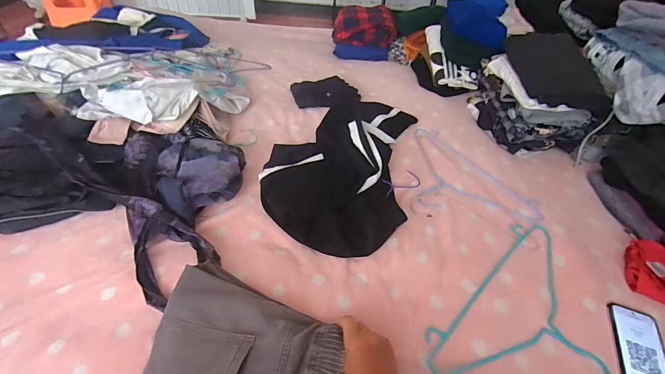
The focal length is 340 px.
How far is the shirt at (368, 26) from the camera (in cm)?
135.9
